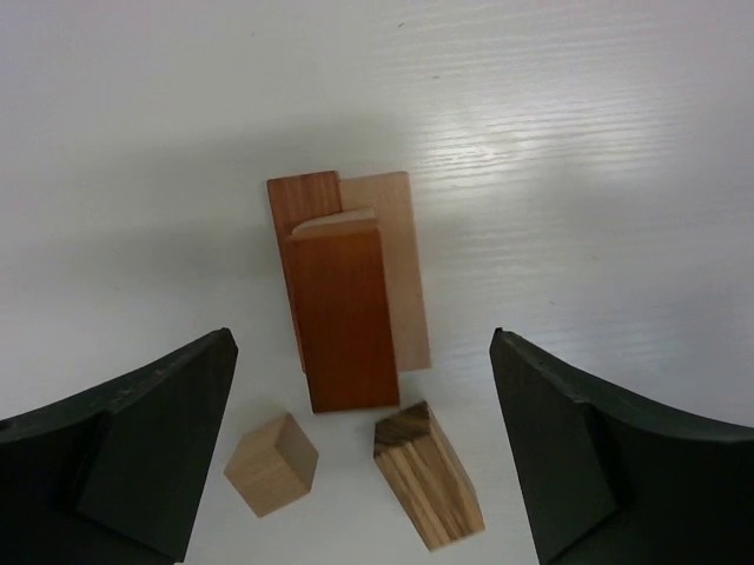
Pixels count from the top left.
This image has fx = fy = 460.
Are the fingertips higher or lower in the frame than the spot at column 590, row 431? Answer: higher
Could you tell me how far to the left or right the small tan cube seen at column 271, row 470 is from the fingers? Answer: 43 millimetres to the left
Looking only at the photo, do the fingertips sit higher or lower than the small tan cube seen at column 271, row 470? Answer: higher
